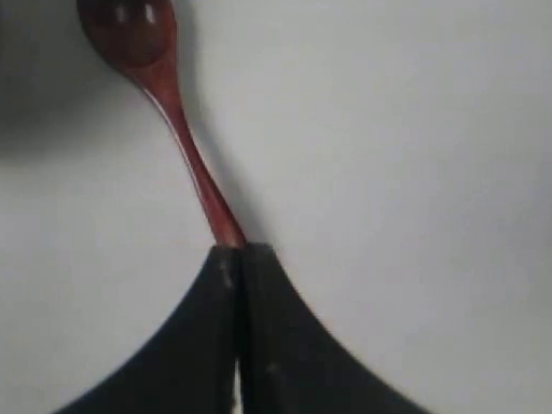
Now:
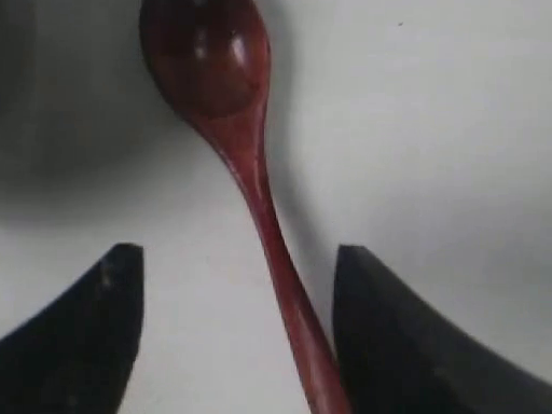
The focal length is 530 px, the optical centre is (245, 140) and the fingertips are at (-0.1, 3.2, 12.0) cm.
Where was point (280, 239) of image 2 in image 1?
[196, 153]
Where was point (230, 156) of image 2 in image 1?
[153, 94]
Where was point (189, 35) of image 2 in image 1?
[113, 8]
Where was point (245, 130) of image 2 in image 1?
[162, 75]
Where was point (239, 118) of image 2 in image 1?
[157, 66]
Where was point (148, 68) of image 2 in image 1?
[85, 34]
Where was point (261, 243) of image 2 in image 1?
[182, 155]
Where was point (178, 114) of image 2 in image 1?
[110, 67]
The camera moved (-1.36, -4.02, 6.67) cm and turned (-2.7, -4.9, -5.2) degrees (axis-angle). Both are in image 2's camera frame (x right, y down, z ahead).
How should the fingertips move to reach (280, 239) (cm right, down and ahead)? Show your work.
Same point in image 1: (196, 153)
Lens distortion: small
With the camera's turn undone = (196, 153) rotated by (2.7, 4.9, 5.2) degrees = (242, 126)
Disparity in y = 126 - 239 = -113 px
Pixels from centre = 126 - 140 = -14 px
Depth = (focal length · move down - pixels from centre · move ahead) / disparity = (530 · (-4.02) - (-14) · 6.67) / (-113) = (-2130.6 - (-93.38)) / (-113) = -2037.22 / (-113) = 18.0 cm
Right of the camera = (x - centre x) · depth / focal length = (280 - 245) · 18.0 / 530 = 1.2 cm
Down from the camera = (y - centre y) · depth / focal length = (239 - 140) · 18.0 / 530 = 3.4 cm
Offset = (right, down, depth) - fingertips = (1.2, 3.4, 18.0) - (-0.1, 3.2, 12.0) = (1.3, 0.2, 6.0) cm
If I closed now, would that point be between the fingertips? no
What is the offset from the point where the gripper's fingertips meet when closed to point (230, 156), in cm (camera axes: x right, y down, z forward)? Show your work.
Same point in image 1: (153, 94)
Lens distortion: small
With the camera's turn undone = (153, 94) rotated by (2.7, 4.9, 5.2) degrees = (204, 63)
Disparity in y = 63 - 156 = -93 px
Pixels from centre = 63 - 140 = -77 px
Depth = (focal length · move down - pixels from centre · move ahead) / disparity = (530 · (-4.02) - (-77) · 6.67) / (-93) = (-2130.6 - (-513.59)) / (-93) = -1617.01 / (-93) = 17.4 cm
Right of the camera = (x - centre x) · depth / focal length = (230 - 245) · 17.4 / 530 = -0.5 cm
Down from the camera = (y - centre y) · depth / focal length = (156 - 140) · 17.4 / 530 = 0.5 cm
Offset = (right, down, depth) - fingertips = (-0.5, 0.5, 17.4) - (-0.1, 3.2, 12.0) = (-0.4, -2.7, 5.4) cm
If I closed now, would that point be between the fingertips? no
